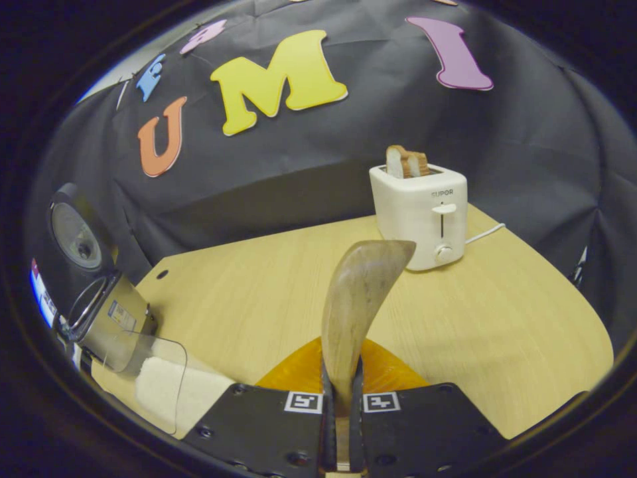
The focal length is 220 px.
(1) Could you figure out which of the point at x=205, y=155 and the wooden table near x=261, y=292 is farther away?
Solution: the point at x=205, y=155
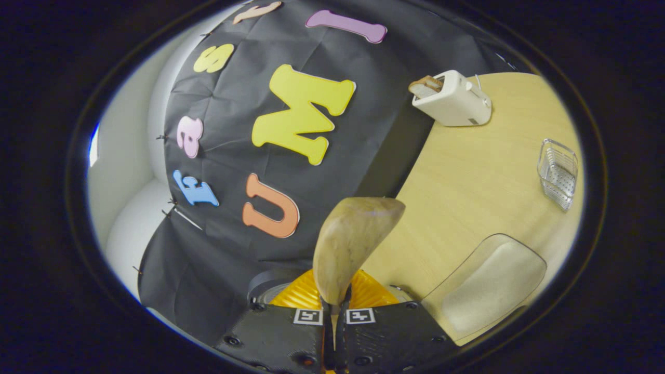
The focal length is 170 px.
(2) Could you figure out which of the spoon near x=354, y=244 and the white toaster near x=452, y=98 is farther away?
Solution: the white toaster
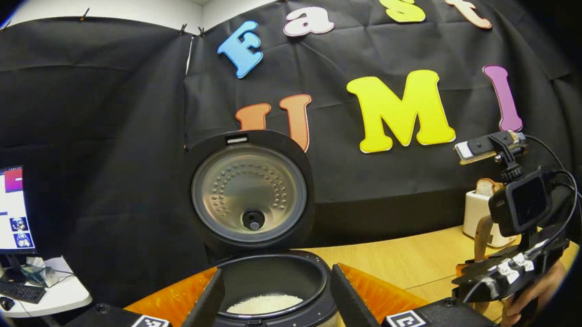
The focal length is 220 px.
(3) Could you figure out which of the point at x=219, y=125 and the point at x=193, y=182 is farther away?
Solution: the point at x=219, y=125
